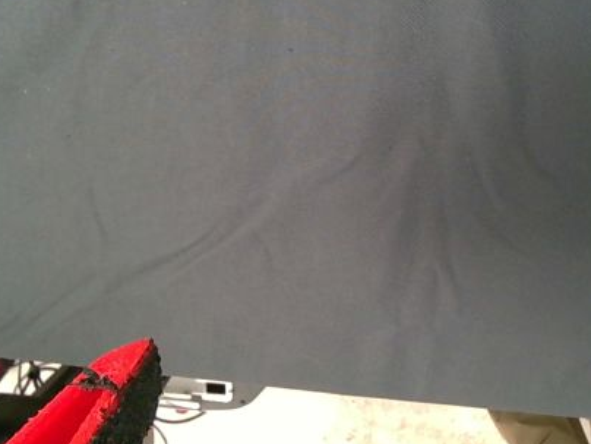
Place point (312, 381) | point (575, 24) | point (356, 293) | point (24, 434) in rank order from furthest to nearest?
point (312, 381) > point (356, 293) > point (575, 24) > point (24, 434)

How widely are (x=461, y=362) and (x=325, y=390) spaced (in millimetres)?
76

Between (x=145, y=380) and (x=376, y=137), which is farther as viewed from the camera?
(x=376, y=137)

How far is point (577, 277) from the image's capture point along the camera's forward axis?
261mm

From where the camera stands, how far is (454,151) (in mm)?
237

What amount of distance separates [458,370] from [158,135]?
19.2cm

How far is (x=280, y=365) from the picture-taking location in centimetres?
30.5

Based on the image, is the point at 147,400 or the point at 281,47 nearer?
the point at 147,400

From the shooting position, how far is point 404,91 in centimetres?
22.7

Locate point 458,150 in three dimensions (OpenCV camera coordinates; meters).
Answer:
(0.070, -0.031, 0.236)

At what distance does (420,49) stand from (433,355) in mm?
159

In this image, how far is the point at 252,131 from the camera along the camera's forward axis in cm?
24.2

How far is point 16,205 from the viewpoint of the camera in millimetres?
271

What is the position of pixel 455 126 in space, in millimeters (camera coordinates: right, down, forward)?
(68, -40, 232)

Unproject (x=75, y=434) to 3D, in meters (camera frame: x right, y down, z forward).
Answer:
(-0.028, 0.027, 0.075)

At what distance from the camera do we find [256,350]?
0.302 m

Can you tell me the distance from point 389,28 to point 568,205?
11.3 cm

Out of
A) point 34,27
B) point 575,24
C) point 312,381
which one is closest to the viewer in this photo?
point 575,24

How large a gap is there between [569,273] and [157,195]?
0.648ft

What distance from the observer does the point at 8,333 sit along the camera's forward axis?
31.2cm

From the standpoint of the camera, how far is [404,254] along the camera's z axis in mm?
265

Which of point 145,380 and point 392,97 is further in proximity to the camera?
point 392,97

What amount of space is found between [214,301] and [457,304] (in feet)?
0.399
